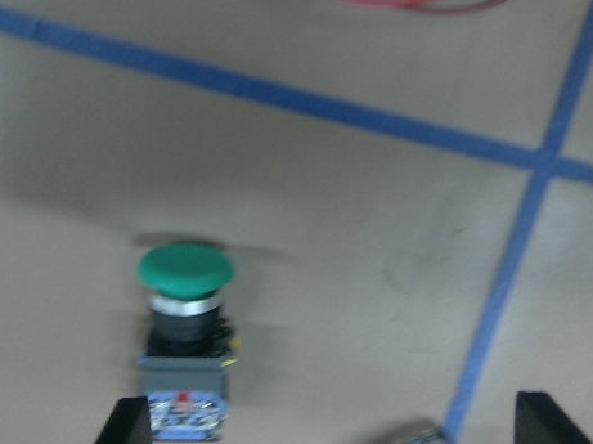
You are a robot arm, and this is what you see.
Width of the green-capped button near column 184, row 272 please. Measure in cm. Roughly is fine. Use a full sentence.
The breadth of the green-capped button near column 184, row 272 is about 4 centimetres.
